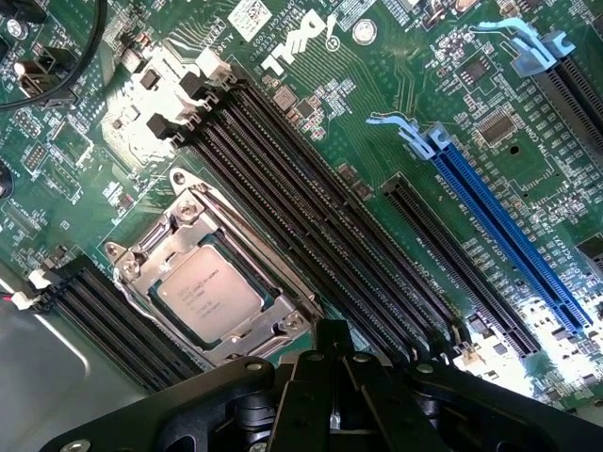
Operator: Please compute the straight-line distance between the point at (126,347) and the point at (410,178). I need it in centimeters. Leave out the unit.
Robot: 17.1
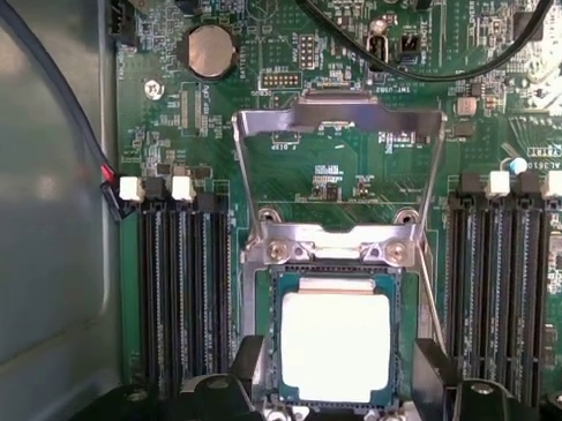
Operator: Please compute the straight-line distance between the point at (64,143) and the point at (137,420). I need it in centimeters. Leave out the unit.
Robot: 10.8
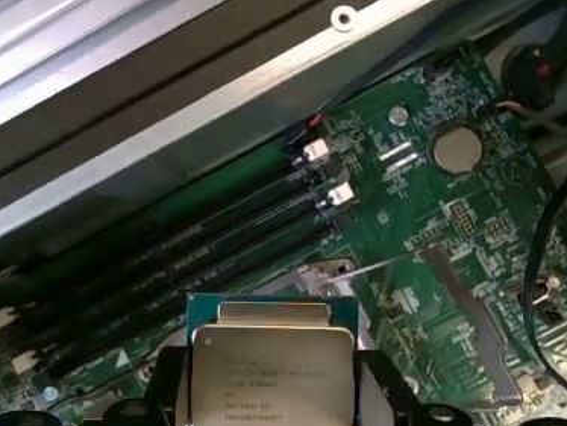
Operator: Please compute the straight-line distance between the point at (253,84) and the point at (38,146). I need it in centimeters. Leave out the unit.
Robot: 4.2
